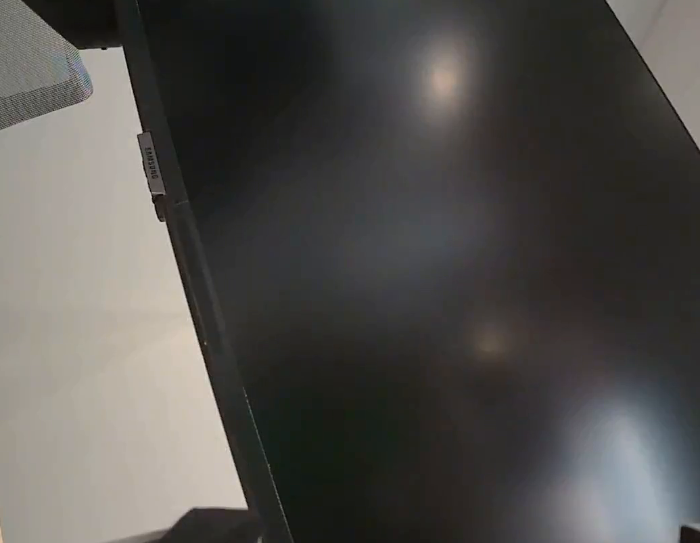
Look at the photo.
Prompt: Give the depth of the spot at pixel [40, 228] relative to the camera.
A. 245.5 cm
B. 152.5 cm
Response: A

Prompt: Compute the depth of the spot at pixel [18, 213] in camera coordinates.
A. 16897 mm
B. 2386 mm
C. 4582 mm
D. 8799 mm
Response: B

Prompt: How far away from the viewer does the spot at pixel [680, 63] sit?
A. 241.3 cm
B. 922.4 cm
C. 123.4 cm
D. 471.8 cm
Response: A

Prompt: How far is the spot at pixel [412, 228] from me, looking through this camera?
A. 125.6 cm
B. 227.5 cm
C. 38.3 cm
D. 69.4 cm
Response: C

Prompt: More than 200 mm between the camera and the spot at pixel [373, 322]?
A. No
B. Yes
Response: B

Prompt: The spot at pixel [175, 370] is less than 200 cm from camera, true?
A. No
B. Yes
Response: A

